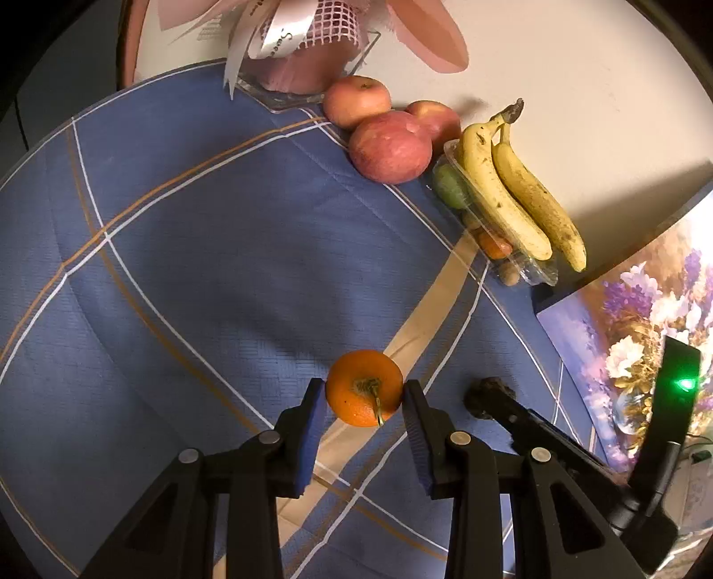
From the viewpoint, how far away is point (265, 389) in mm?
141

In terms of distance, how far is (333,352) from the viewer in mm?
166

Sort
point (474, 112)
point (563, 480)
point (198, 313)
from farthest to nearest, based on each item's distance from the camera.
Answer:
point (474, 112) → point (198, 313) → point (563, 480)

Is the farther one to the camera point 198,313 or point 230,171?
point 230,171

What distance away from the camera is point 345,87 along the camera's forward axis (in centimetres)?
20.1

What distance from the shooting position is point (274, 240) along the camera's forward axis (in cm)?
17.1

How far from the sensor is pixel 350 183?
0.22 meters

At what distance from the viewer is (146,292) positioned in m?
0.12

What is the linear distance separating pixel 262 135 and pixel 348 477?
0.899ft

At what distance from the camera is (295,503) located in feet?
0.41

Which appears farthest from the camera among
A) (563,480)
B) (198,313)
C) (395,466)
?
(395,466)

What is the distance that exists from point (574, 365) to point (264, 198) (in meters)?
0.43

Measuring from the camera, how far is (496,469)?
5.8 centimetres

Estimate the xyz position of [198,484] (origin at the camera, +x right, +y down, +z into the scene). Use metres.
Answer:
(-0.043, 0.046, 0.052)

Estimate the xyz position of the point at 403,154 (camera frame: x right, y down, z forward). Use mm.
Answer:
(36, -133, 201)

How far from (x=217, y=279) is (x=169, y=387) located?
69mm

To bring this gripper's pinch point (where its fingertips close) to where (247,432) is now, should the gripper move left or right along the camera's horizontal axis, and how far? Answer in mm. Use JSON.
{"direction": "left", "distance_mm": 61}

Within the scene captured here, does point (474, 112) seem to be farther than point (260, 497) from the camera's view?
Yes

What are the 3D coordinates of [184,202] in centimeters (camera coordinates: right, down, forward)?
(-12.0, -7.5, 14.7)

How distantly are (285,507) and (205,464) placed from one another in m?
0.09

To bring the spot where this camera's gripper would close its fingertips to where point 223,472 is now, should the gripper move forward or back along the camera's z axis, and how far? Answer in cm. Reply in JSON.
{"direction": "back", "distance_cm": 6.9}

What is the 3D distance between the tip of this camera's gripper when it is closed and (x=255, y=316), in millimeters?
72

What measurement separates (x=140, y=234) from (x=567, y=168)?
424mm

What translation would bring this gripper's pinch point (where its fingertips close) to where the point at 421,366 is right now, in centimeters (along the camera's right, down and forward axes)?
(4.5, 0.4, 6.3)

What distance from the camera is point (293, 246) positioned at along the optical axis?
17.6cm

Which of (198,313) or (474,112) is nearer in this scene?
(198,313)

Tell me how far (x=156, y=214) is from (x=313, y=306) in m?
0.13
